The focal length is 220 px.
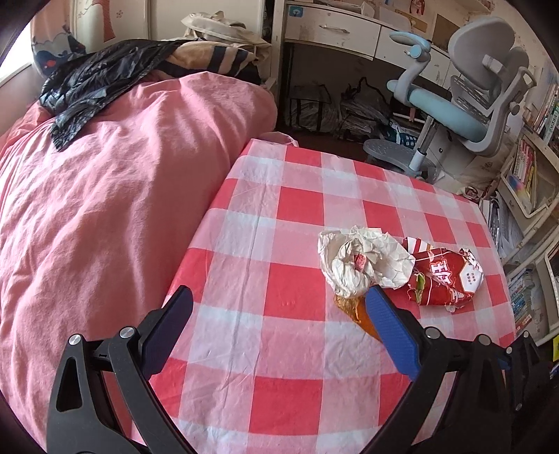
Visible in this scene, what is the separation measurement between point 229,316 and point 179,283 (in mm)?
57

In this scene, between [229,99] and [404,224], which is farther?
[229,99]

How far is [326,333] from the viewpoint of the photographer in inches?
6.73

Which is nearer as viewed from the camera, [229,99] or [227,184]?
[227,184]

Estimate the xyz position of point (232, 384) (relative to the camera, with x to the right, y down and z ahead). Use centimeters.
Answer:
(-3.6, 12.5, 13.6)

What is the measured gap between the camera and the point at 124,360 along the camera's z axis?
0.048 metres

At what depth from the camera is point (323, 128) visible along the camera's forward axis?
120.1cm

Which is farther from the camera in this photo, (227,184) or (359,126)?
(359,126)

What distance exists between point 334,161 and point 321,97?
1.085 meters

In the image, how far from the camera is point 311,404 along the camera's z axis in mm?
130

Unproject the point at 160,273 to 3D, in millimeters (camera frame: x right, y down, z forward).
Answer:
(-112, 44, 180)

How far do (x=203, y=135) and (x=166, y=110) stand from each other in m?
0.096

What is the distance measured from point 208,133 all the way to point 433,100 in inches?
25.59

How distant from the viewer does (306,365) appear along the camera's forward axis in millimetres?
152

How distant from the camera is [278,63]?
70.9 cm

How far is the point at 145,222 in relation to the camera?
185 millimetres

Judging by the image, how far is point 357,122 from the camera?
1.140 metres

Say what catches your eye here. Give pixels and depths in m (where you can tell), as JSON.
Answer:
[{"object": "blue-grey desk chair", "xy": [468, 104]}, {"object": "red bag", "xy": [447, 277], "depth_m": 0.192}, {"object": "orange wrapper", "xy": [356, 310], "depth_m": 0.170}, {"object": "pink duvet", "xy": [104, 182], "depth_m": 0.183}, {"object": "black jacket", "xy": [91, 83]}, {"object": "cloth", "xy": [279, 223], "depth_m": 0.240}]
